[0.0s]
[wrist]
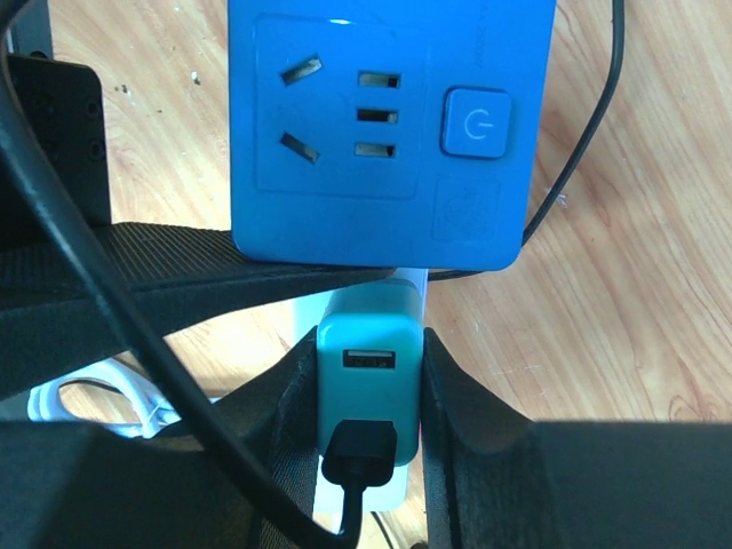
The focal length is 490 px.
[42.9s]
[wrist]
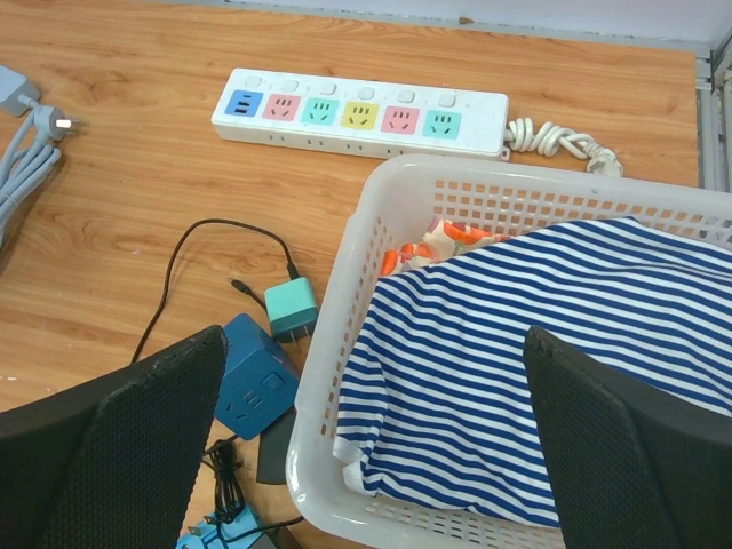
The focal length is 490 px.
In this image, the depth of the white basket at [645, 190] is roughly 337 millimetres.
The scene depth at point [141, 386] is 102 millimetres.
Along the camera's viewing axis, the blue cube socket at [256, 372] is 353 millimetres out.
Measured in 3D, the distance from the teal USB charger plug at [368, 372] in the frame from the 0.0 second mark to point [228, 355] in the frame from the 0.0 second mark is 179 millimetres.
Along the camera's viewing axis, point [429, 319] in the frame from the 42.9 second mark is 364 millimetres out.
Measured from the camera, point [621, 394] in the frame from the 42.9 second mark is 89 millimetres away.
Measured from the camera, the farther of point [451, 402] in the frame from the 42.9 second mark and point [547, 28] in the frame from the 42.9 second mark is point [547, 28] in the frame from the 42.9 second mark.
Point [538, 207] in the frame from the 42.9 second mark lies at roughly 369 millimetres from the camera.
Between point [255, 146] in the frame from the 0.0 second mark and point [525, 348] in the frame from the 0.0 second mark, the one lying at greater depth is point [525, 348] in the frame from the 0.0 second mark.
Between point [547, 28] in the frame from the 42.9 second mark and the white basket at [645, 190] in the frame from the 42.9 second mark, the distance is 332 millimetres.
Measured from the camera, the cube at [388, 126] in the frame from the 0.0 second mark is 92 millimetres away.
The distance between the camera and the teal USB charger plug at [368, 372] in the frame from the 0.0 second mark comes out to 117 millimetres.
